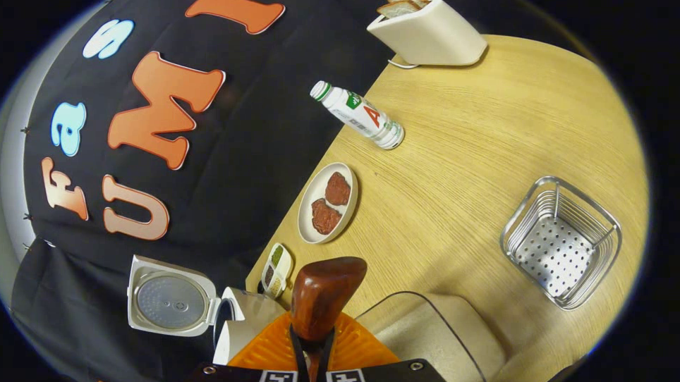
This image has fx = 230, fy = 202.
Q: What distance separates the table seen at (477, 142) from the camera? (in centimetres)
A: Estimated at 29.3 cm.
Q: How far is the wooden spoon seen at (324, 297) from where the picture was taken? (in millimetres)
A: Somewhere near 83 mm.
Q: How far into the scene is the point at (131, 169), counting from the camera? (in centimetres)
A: 48.7 cm or so.
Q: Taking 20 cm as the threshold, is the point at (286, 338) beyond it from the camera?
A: no
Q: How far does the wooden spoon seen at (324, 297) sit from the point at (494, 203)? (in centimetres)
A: Approximately 26.4 cm.
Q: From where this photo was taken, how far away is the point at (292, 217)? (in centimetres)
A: About 69.8 cm from the camera.
